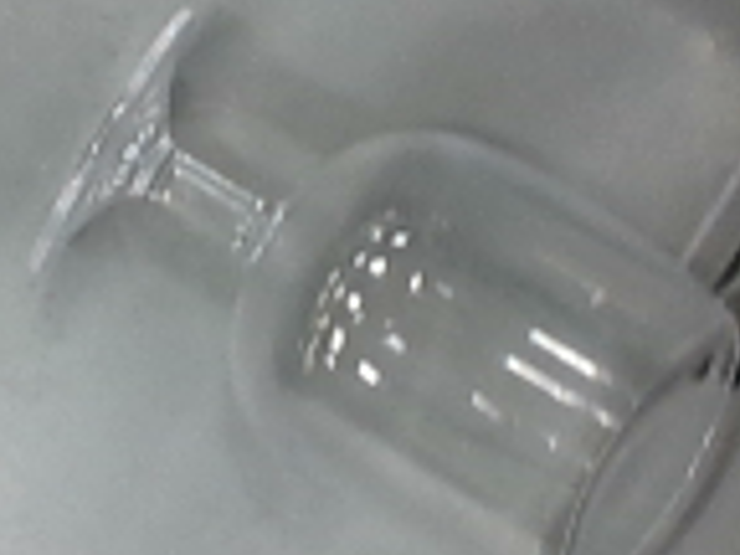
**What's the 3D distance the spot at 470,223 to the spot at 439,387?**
Around 3.6 centimeters, point to point.

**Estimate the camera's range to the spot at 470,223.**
The depth is 33.5 centimeters.

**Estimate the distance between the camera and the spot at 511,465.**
Its depth is about 34.0 centimeters.

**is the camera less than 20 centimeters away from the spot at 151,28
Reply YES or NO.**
NO

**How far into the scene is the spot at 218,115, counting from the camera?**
Roughly 38.0 centimeters from the viewpoint.

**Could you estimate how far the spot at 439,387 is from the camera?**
Looks like 33.4 centimeters.

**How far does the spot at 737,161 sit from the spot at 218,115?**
Looks like 13.3 centimeters.

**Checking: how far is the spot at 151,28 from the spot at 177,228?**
I'd say 4.9 centimeters.

